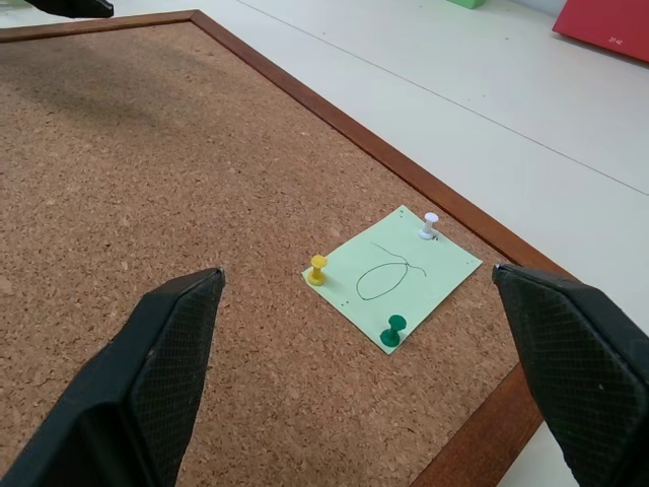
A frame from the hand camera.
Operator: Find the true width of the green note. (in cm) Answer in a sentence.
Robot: For the green note, the width is 4.9 cm.
